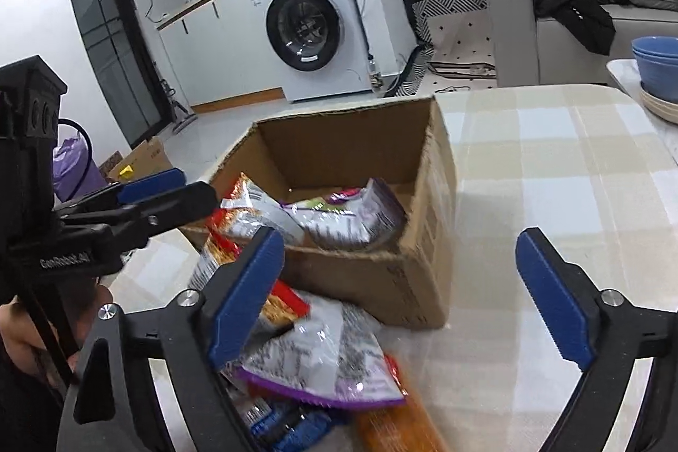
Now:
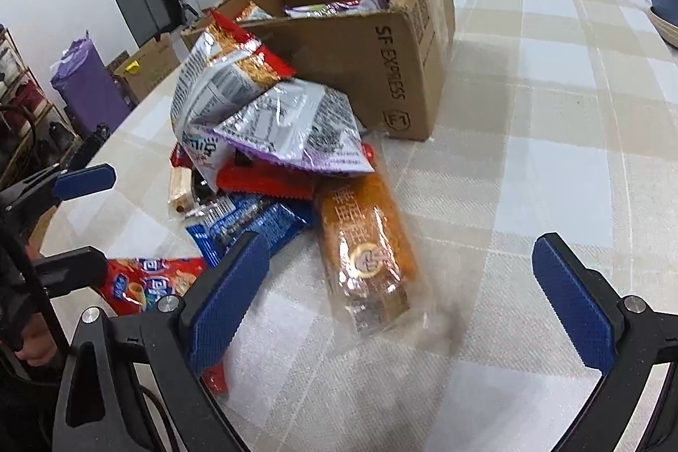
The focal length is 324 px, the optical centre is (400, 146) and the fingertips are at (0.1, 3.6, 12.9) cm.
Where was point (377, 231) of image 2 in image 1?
[413, 443]
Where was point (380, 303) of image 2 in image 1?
out of view
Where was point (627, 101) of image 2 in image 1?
[634, 240]
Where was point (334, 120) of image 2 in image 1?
[355, 342]
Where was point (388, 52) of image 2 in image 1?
[401, 283]
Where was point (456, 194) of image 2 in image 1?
[477, 380]
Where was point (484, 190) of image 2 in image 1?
[503, 373]
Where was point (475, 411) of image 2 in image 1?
out of view
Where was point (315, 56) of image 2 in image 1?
[327, 274]
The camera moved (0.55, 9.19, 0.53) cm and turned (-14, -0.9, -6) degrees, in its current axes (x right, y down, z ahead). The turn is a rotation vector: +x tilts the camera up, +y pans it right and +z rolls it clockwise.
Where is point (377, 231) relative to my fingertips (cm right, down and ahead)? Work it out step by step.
Same point in image 1: (413, 443)
Lens distortion: too large to triangulate
Depth ≈ 16.2 cm
Right of the camera ≈ -1.2 cm
Down from the camera ≈ 4.4 cm
Offset = (right, down, depth) - fingertips = (-1.2, 4.4, 16.2) - (0.1, 3.6, 12.9) = (-1.3, 0.8, 3.3) cm
Would the fingertips close on that exact spot? no
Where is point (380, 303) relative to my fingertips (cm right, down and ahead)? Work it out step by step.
Same point in image 1: out of view, so can't triangulate
Depth ≈ 14.7 cm
Right of the camera ≈ -1.0 cm
Down from the camera ≈ 7.8 cm
Offset = (right, down, depth) - fingertips = (-1.0, 7.8, 14.7) - (0.1, 3.6, 12.9) = (-1.1, 4.2, 1.8) cm
Would the fingertips close on that exact spot? no
